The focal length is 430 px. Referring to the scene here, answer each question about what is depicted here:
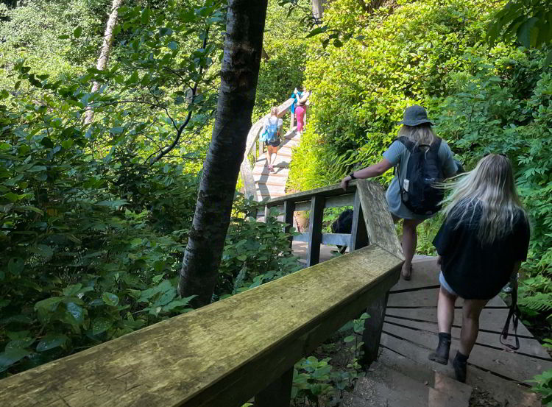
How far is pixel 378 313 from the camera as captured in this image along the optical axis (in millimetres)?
2771

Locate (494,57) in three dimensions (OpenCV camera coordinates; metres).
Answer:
(3.19, -2.13, 6.31)

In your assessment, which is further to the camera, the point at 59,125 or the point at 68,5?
the point at 68,5

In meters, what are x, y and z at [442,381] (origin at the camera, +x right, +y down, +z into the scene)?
(1.09, 1.16, 2.81)

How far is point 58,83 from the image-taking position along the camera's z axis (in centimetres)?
313

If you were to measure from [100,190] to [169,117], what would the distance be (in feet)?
3.24

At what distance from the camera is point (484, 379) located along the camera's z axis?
118 inches

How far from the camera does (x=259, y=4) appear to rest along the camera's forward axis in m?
2.08

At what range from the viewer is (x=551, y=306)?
12.8ft

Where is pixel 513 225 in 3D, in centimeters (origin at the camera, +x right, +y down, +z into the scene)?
(156, 15, 284)

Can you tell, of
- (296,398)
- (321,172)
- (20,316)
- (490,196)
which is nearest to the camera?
(20,316)

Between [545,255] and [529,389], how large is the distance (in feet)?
5.92

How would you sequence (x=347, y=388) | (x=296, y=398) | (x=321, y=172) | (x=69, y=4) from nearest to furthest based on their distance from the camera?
1. (x=296, y=398)
2. (x=347, y=388)
3. (x=321, y=172)
4. (x=69, y=4)

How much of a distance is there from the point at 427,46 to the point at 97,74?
19.1 ft

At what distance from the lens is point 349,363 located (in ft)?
9.25

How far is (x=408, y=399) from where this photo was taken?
8.18 feet

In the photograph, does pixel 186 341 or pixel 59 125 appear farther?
pixel 59 125

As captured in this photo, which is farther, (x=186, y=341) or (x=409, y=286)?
(x=409, y=286)

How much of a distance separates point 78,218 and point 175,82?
75.3 inches

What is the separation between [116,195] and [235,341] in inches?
119

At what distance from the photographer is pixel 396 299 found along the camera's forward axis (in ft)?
13.1

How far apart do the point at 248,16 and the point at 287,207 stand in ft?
10.8

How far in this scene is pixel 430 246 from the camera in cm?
637
